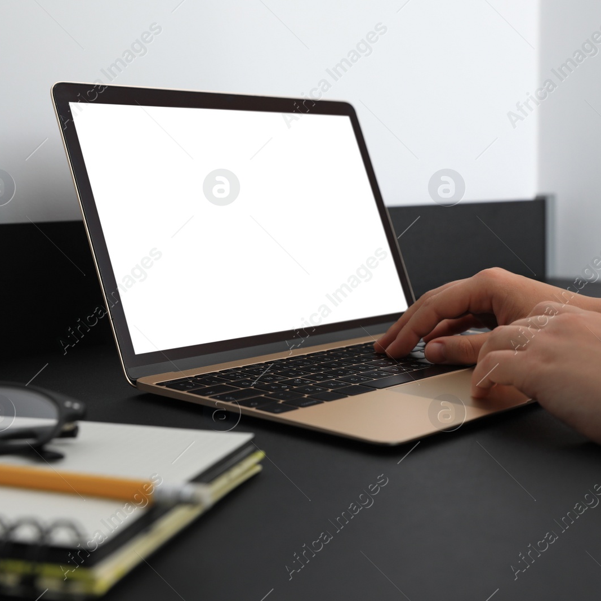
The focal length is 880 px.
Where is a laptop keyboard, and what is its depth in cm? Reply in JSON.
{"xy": [308, 378], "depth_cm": 55.6}
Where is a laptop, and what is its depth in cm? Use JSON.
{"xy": [254, 258], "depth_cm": 65.8}
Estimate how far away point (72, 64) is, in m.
0.707
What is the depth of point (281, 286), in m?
0.666
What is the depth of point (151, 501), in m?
0.351
